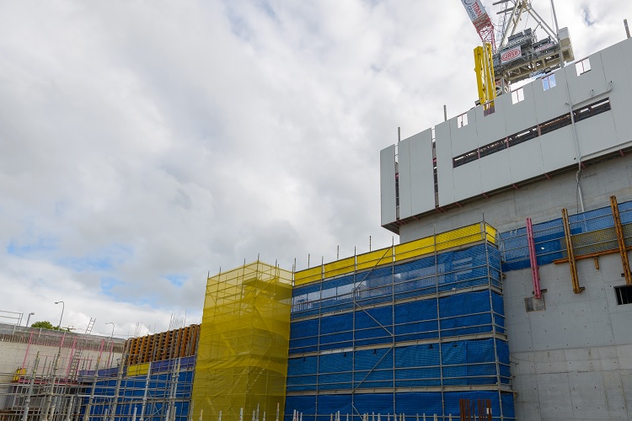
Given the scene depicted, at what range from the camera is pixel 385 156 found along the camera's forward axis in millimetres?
35010

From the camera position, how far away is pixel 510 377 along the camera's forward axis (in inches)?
703

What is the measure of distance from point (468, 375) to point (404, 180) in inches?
685

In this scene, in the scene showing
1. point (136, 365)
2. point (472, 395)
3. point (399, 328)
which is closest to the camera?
point (472, 395)

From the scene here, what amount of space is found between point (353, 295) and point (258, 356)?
6.14 metres

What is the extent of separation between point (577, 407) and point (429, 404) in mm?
5884

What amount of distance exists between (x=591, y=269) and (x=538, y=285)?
84.9 inches

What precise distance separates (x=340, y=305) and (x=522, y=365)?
32.6ft

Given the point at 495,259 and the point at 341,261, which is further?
the point at 341,261

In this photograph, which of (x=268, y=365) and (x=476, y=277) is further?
(x=268, y=365)

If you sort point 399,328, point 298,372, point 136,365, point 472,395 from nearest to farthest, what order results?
point 472,395 < point 399,328 < point 298,372 < point 136,365

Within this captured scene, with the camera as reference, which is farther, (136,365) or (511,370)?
(136,365)

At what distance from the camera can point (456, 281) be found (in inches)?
782

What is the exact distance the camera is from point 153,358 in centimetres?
3898

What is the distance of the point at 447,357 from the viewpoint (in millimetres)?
18705

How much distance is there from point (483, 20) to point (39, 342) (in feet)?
157

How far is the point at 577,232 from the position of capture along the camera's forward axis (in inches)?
729

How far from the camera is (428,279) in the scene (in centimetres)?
2098

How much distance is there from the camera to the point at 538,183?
2611 cm

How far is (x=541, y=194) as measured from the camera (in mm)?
25772

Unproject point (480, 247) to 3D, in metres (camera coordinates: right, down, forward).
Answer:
(7.45, 1.68, 19.66)

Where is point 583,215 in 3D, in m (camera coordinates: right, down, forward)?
(11.65, 0.21, 18.65)

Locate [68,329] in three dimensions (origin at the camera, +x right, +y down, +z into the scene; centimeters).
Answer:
(-2337, 1161, 4489)
